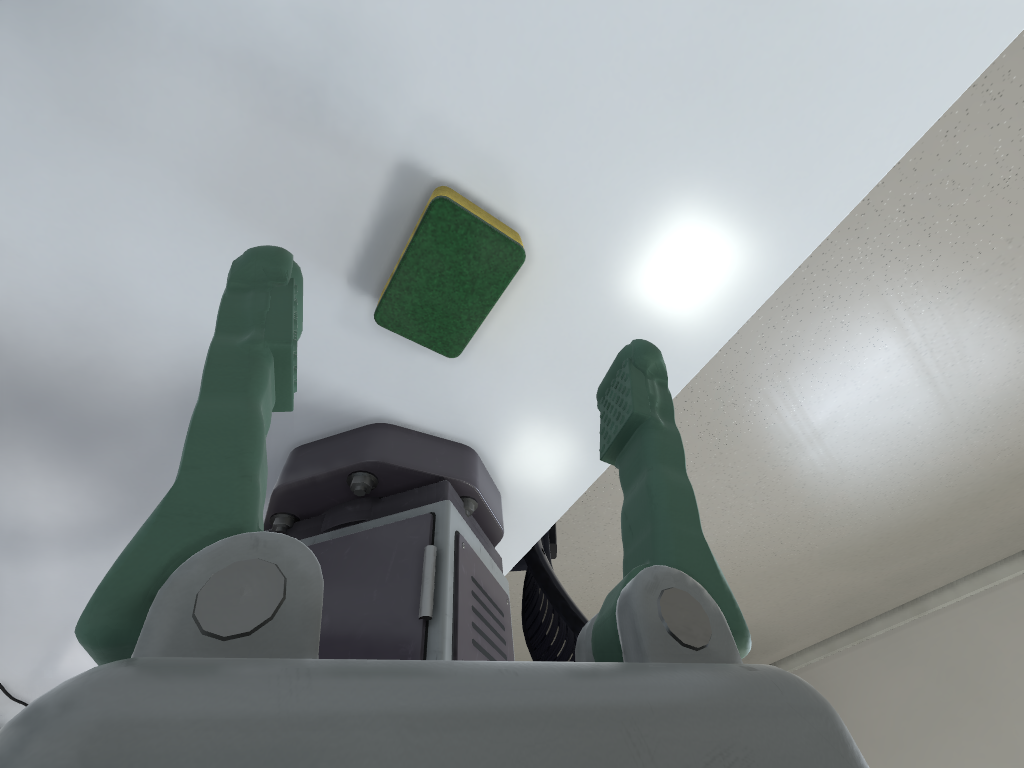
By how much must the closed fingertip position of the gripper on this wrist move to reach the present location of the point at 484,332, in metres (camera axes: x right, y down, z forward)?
(-0.008, -0.024, 0.182)

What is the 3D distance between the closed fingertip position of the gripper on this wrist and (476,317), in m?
0.140

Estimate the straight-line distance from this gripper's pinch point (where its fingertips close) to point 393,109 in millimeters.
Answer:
169

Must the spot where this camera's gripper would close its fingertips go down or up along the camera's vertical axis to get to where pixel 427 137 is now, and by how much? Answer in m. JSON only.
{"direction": "up", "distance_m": 0.126}

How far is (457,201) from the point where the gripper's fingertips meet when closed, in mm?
136

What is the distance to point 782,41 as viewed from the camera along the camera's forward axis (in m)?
0.219

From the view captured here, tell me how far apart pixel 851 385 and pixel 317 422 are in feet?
5.864

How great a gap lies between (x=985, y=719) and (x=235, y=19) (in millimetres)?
4362

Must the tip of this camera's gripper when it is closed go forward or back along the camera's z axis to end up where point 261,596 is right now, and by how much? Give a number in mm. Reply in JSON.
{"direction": "back", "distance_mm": 85}

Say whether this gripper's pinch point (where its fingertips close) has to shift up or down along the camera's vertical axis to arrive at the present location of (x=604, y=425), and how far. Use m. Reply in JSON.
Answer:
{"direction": "down", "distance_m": 0.030}

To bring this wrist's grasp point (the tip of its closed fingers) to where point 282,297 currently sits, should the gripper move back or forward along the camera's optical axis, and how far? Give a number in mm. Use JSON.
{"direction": "back", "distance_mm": 35}

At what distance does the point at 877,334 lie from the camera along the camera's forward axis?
4.335 feet

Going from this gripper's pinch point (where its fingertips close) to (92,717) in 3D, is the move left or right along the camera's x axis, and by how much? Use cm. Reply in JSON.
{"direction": "left", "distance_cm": 1.8}

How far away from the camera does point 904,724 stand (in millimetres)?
2728

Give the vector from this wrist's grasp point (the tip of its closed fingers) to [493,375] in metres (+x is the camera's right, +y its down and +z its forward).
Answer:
(-0.002, 0.009, 0.209)

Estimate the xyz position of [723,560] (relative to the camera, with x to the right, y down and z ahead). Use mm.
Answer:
(1174, 979, 2227)

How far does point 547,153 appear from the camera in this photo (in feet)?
0.794

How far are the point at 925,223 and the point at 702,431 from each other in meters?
0.861

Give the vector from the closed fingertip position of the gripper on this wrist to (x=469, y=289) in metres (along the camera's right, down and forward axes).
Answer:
(-0.013, -0.044, 0.124)

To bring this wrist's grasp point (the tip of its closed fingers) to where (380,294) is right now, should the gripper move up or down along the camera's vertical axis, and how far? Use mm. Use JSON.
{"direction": "up", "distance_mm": 48}
